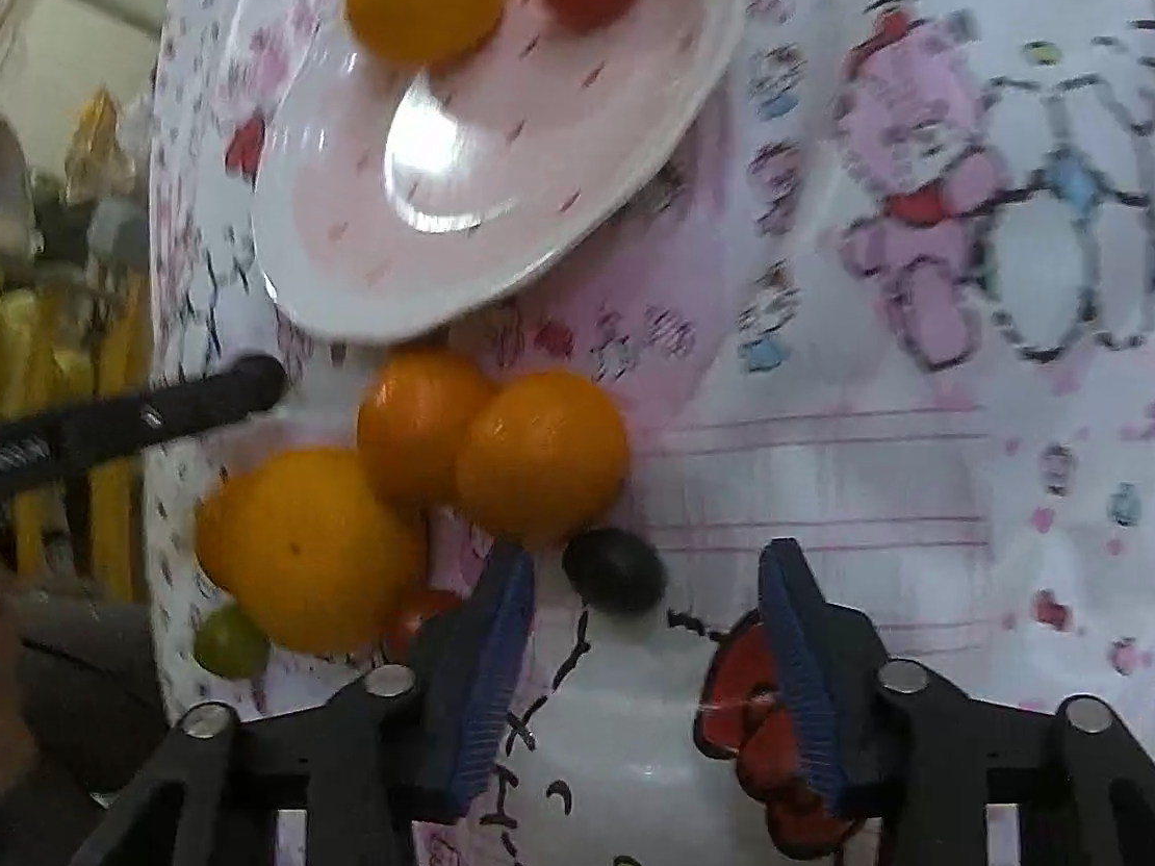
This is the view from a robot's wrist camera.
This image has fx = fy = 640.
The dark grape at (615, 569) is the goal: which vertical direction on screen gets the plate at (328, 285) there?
Down.
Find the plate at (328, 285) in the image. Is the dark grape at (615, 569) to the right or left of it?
Right.
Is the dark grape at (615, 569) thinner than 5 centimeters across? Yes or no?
Yes.
